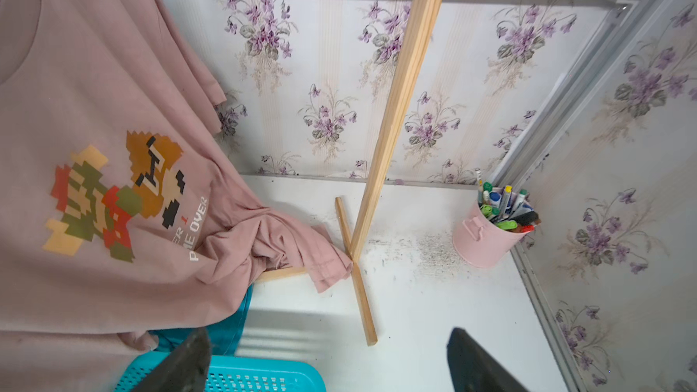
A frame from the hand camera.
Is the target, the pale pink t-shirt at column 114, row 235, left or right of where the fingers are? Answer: Left
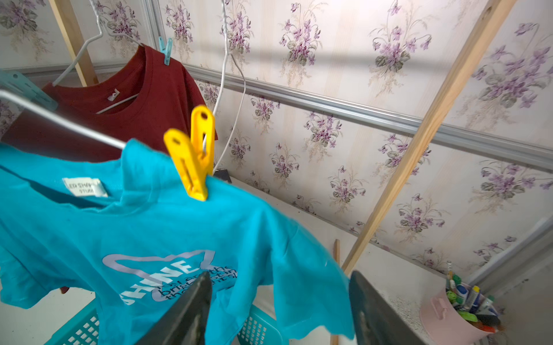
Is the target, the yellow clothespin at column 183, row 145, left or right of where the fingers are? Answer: Left
